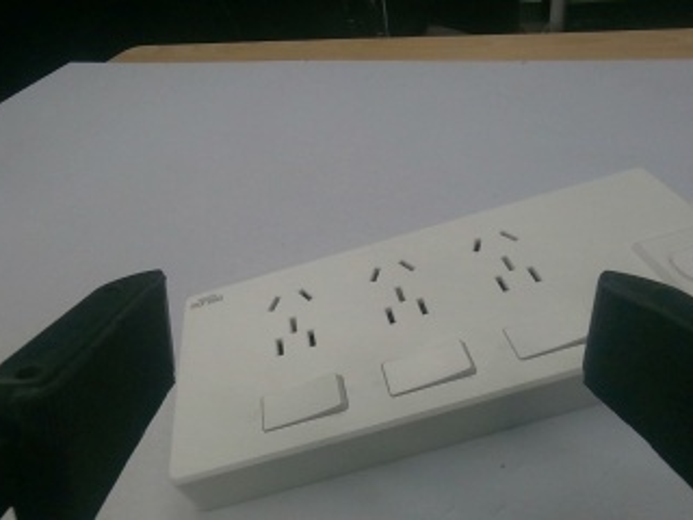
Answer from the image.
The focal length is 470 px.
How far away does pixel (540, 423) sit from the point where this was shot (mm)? 164mm
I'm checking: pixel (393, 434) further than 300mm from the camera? nope
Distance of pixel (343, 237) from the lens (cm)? 25.5cm
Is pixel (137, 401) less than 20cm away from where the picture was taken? yep
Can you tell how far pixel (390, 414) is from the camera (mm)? 152mm
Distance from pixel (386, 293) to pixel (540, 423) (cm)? 7.1cm
